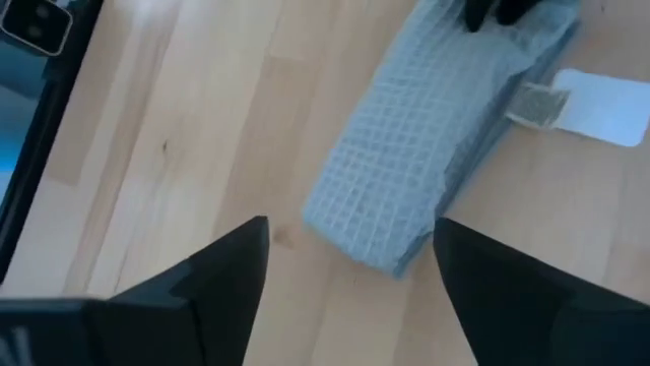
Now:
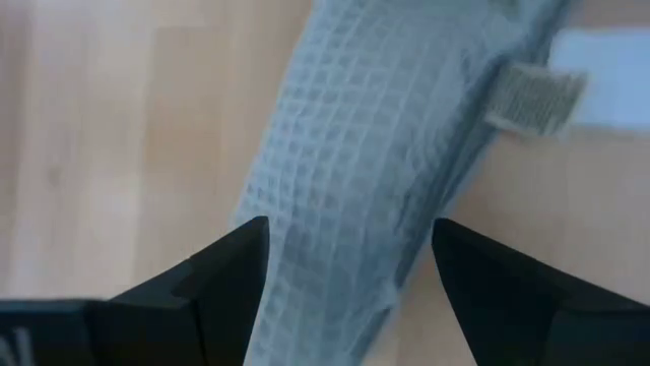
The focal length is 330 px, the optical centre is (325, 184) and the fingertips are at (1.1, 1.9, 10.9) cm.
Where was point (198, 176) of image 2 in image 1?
[281, 164]
